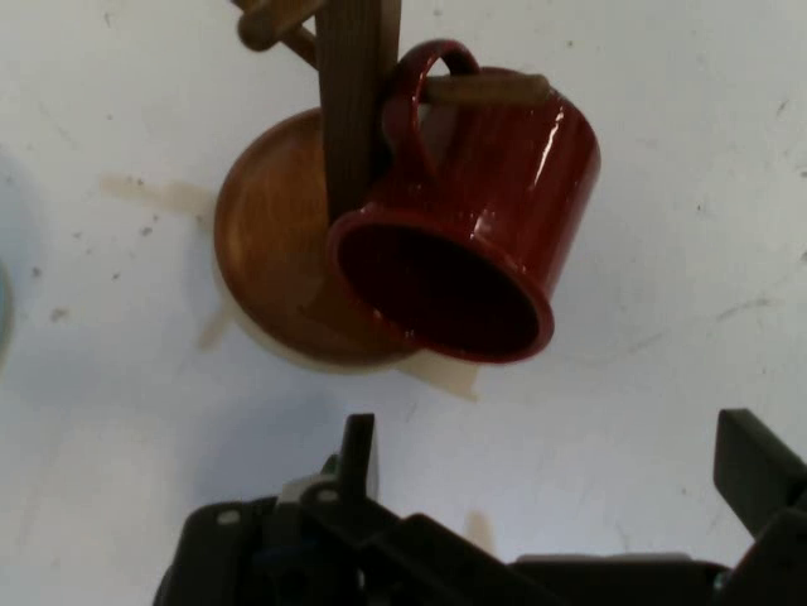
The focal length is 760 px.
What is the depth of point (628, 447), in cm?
37.3
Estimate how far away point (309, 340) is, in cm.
38.1
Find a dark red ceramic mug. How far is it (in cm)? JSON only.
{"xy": [452, 227], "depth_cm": 27.0}
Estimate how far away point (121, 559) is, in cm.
34.8
